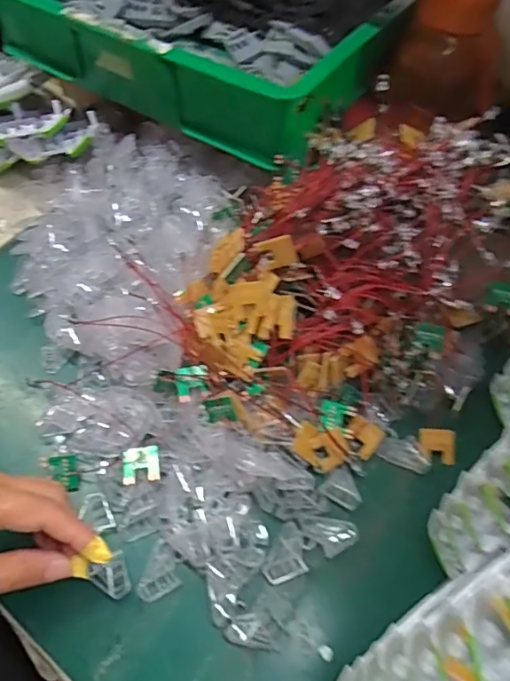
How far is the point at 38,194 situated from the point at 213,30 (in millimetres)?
260

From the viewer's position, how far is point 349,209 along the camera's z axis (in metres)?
0.37

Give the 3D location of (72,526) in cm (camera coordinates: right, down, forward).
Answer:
(-10.7, 10.8, 29.9)

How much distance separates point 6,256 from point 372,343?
34.1 centimetres

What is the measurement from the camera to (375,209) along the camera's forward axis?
0.39 m

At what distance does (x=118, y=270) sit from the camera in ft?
1.45

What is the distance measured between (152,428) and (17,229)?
27.6 cm

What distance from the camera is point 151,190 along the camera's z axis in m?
0.48

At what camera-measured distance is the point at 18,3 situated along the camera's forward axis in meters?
0.45

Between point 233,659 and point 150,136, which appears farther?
point 150,136

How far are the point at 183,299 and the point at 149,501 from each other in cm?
15.2

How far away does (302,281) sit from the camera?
39.0 centimetres

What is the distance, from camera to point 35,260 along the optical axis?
47.1 cm

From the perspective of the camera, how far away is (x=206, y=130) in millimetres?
459

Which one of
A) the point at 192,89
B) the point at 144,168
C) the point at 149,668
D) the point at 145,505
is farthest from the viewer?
the point at 144,168

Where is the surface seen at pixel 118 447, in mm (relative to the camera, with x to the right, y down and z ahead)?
(-101, 78, 376)

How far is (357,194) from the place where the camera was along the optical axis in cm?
36.6

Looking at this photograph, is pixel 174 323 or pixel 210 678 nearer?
pixel 210 678

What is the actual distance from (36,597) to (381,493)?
0.25 m

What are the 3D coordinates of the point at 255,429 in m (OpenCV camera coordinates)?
(-0.001, 0.066, 0.390)

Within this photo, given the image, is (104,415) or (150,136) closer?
(104,415)

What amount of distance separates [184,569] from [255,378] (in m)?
0.14

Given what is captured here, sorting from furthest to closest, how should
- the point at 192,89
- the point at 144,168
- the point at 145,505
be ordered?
the point at 144,168 → the point at 192,89 → the point at 145,505
